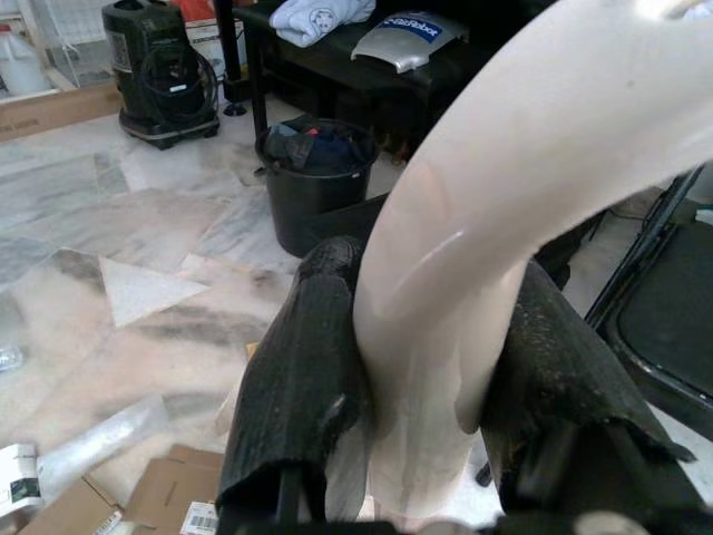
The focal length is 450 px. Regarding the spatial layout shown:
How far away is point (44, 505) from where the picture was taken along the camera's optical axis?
71.8cm

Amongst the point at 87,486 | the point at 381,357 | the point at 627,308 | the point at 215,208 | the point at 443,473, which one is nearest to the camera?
the point at 381,357

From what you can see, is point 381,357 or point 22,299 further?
point 22,299

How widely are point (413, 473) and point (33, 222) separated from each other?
4.762 ft

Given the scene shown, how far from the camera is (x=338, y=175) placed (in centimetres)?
96.3

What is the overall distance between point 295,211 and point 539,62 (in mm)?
1001

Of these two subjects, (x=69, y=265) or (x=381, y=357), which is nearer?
(x=381, y=357)

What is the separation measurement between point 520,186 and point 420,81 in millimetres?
917

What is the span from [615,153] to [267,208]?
129.3cm

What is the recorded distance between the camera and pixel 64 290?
1046 mm

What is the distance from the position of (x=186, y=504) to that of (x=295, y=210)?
0.621m

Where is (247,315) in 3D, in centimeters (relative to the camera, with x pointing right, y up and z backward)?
(-24.4, -12.1, -101.7)

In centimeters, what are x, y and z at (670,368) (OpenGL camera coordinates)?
(34.6, -11.7, -49.6)

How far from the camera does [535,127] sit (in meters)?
0.073

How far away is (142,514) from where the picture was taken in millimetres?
708

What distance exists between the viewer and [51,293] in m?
1.039

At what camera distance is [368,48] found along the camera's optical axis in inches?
36.96

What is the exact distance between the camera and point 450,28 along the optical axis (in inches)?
38.20

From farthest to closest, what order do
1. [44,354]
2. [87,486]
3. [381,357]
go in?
[44,354] > [87,486] > [381,357]

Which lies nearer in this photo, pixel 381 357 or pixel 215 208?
pixel 381 357

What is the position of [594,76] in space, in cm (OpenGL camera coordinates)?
(3.6, 2.8, -6.7)

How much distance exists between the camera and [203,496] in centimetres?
72.8

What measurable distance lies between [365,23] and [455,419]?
3.838ft
